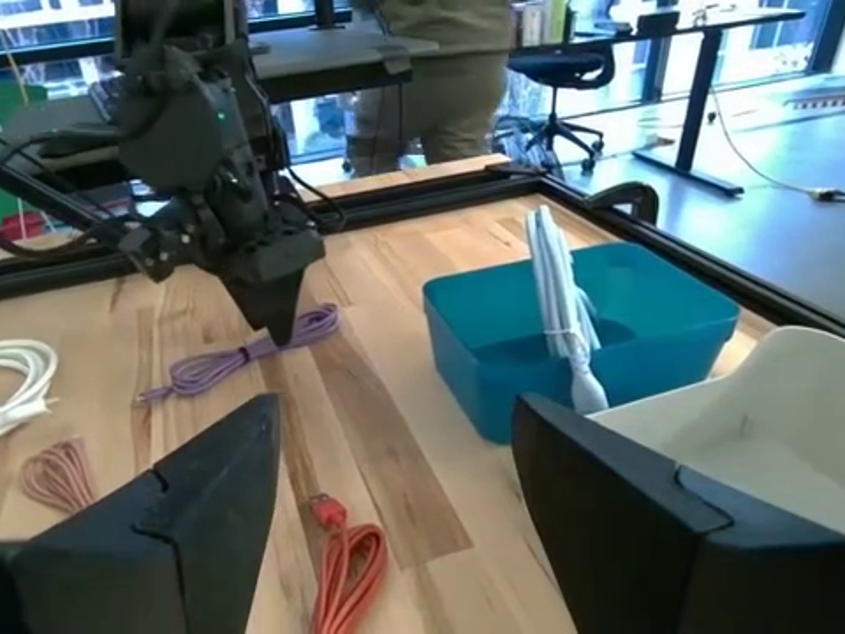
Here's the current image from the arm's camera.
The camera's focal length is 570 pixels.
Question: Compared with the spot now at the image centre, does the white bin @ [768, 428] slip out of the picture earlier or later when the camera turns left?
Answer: earlier

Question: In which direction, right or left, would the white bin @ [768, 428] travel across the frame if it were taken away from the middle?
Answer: right

